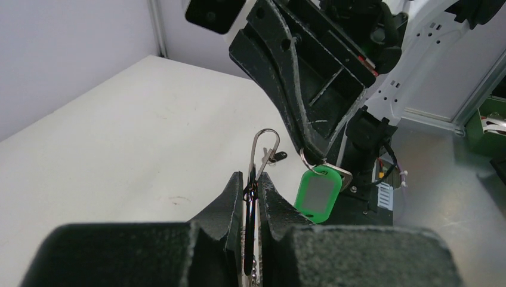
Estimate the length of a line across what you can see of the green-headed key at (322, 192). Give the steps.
Actual size ≈ 2.1 cm
Endpoints: (300, 182), (336, 199)
Apparent size = √((336 - 300)² + (199 - 182)²) = 40 px
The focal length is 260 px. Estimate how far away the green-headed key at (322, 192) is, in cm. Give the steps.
Depth = focal length · actual size / apparent size = 260 · 2.1 / 40 = 13.7 cm
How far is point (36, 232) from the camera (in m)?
0.45
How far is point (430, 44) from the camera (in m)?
0.39
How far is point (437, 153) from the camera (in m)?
0.65
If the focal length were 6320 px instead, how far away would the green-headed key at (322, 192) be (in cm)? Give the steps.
Depth = focal length · actual size / apparent size = 6320 · 2.1 / 40 = 331.8 cm
